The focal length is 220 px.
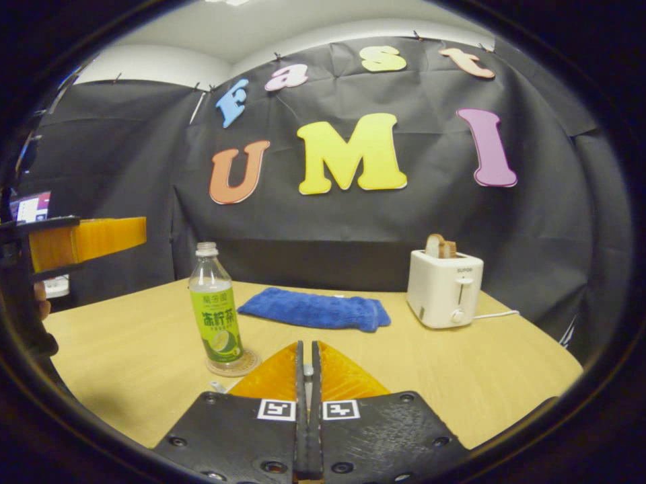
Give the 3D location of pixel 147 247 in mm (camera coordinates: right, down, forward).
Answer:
(-862, 7, 848)

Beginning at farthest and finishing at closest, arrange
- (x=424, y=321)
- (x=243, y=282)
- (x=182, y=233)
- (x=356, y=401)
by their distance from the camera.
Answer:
(x=182, y=233), (x=243, y=282), (x=424, y=321), (x=356, y=401)

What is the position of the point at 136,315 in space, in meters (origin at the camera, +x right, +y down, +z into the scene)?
(-0.523, 0.222, 0.425)

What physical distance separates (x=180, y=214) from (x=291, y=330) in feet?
3.113

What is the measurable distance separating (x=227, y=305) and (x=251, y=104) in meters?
1.053

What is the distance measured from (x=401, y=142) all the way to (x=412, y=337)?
2.028ft

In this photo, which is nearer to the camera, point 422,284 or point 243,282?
point 422,284

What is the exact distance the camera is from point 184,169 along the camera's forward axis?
0.932 m

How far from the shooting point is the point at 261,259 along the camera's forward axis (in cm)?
83.8

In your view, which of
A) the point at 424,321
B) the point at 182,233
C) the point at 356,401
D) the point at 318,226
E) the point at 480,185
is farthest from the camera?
the point at 182,233

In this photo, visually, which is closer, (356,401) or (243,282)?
(356,401)

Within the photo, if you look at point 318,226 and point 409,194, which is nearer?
point 409,194

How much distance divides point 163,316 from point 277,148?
0.767 metres

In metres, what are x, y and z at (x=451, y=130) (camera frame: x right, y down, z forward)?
(0.415, -0.411, 0.536)

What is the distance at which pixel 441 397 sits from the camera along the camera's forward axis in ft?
0.607

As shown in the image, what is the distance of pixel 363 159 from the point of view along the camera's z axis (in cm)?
66.9

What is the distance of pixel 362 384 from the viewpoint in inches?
3.14

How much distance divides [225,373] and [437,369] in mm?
327

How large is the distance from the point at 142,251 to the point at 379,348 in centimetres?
110.3

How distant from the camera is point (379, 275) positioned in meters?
0.697

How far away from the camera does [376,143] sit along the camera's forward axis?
2.116ft

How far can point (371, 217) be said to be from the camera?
2.205 ft

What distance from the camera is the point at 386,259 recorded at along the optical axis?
676 mm
